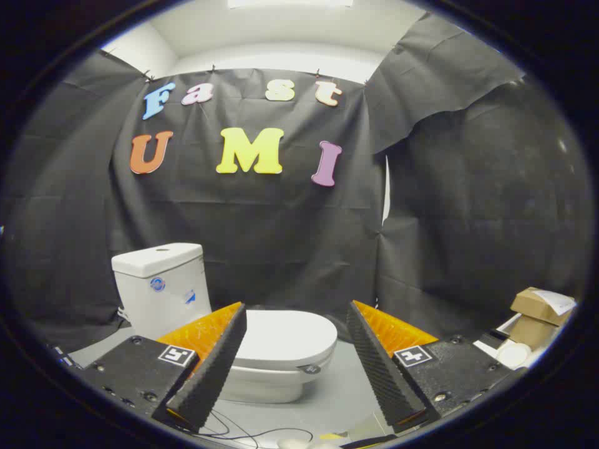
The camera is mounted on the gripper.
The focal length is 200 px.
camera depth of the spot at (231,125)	101.1 centimetres
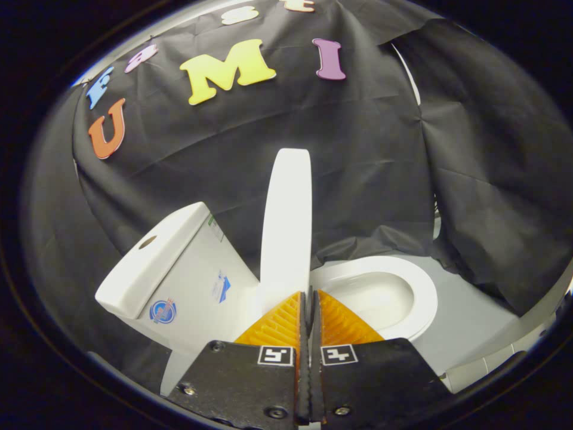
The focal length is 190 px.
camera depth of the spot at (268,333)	8.5 centimetres
